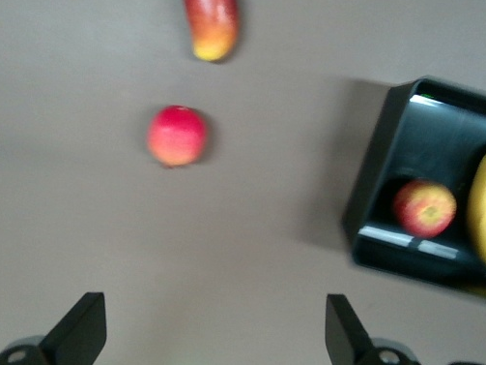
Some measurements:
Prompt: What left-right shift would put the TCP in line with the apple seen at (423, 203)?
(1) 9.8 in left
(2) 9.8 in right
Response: 2

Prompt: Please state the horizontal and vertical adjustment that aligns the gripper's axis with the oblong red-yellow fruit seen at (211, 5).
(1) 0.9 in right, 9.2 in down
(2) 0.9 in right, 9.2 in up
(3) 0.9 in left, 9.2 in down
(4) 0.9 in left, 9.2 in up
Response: 4

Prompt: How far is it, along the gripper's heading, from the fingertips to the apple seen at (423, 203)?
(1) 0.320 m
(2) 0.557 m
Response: 1

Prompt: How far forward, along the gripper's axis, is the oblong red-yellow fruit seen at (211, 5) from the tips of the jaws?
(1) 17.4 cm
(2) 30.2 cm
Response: 2

